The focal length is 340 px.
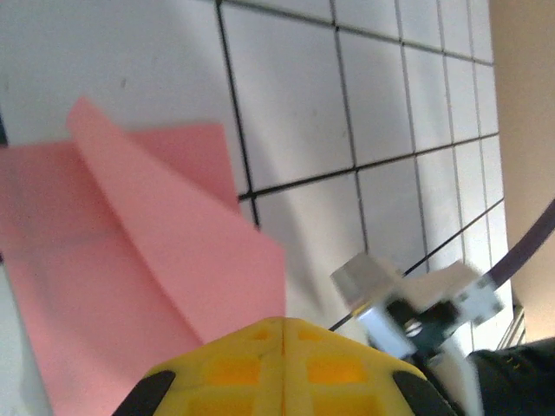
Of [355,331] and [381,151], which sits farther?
[381,151]

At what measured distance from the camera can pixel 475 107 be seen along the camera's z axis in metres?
0.44

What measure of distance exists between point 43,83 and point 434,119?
34.0cm

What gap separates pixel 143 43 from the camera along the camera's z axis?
5.66 inches

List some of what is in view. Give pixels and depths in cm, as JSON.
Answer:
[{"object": "bench", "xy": [303, 96], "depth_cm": 21.2}, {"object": "pink paper", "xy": [131, 261], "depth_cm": 13.9}]

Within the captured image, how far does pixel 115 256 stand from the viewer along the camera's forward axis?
135 mm

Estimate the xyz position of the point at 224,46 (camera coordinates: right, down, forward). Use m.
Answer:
(-0.026, -0.083, 0.172)

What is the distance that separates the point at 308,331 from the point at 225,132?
0.386ft

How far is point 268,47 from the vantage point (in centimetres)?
19.3

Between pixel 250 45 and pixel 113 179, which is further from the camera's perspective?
pixel 250 45

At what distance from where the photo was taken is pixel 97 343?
13.0 centimetres

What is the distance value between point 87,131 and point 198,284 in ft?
0.26

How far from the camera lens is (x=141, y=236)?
142 mm

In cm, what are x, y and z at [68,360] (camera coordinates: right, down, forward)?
(-7.5, 5.5, 12.3)

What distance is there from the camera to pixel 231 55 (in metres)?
0.17

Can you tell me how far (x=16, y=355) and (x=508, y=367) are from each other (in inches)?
8.65

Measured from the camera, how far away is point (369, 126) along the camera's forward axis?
26.4 centimetres

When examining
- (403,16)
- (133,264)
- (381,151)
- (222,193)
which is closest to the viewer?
(133,264)
